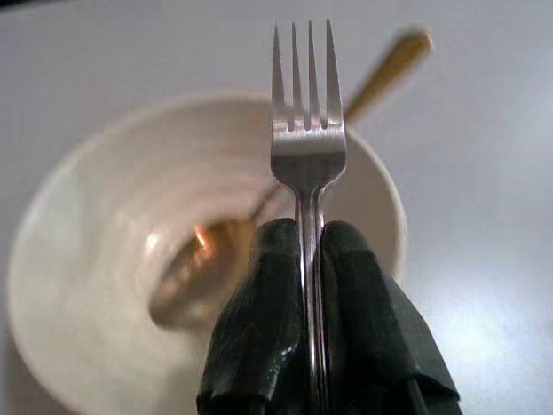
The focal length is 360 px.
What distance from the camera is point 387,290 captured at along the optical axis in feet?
0.217

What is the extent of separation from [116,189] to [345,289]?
14.9cm

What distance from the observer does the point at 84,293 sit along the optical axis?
161 mm

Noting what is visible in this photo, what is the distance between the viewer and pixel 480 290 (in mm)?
189

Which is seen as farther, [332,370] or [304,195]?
[304,195]

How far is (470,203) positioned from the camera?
0.727 ft

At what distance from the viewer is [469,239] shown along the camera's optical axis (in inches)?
8.15

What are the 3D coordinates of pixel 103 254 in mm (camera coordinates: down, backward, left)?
(23, -174, 83)

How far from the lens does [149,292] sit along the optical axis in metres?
0.180

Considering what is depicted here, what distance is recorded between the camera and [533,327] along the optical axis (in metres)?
0.177

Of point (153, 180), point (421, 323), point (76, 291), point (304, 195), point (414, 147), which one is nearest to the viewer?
point (421, 323)

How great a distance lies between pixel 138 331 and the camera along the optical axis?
0.167 m

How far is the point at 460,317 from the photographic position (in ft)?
0.596

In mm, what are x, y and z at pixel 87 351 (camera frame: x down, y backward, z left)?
(57, -143, 75)

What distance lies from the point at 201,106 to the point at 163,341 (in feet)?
0.390

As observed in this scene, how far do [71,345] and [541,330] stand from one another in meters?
0.212

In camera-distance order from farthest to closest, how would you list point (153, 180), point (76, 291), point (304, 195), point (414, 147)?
1. point (414, 147)
2. point (153, 180)
3. point (76, 291)
4. point (304, 195)

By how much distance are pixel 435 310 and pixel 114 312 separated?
0.157 m

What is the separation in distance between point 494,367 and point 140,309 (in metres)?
0.170

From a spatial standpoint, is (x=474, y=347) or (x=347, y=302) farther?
(x=474, y=347)

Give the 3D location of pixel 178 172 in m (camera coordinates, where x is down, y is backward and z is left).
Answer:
(-0.019, -0.196, 0.053)

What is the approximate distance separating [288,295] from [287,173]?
5.6 centimetres

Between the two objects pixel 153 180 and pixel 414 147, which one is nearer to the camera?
pixel 153 180
